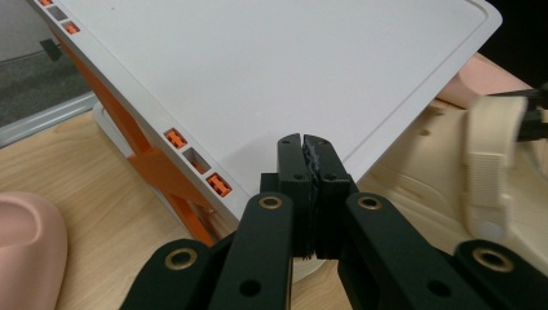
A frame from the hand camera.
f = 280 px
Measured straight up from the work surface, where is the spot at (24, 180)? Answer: around 0.0 cm
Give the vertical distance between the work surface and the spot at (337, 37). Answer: around 17.3 cm
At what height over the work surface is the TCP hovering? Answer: around 17.3 cm
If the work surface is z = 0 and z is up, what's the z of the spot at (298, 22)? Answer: around 17.3 cm
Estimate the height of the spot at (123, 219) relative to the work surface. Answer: around 0.0 cm
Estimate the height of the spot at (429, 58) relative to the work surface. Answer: around 17.4 cm
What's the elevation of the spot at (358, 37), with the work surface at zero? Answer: around 17.3 cm
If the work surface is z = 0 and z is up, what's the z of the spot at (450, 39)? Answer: around 17.4 cm
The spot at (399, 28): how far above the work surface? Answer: around 17.4 cm
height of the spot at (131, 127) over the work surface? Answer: around 12.4 cm
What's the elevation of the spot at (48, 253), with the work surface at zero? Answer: around 2.8 cm
